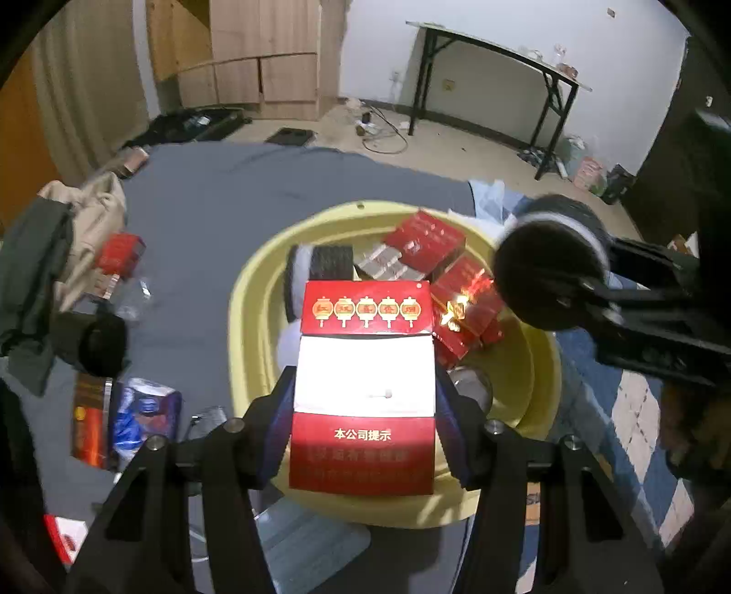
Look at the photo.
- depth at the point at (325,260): 0.20 metres.
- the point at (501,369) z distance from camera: 0.22 metres.
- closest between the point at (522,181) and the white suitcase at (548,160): Not in view.
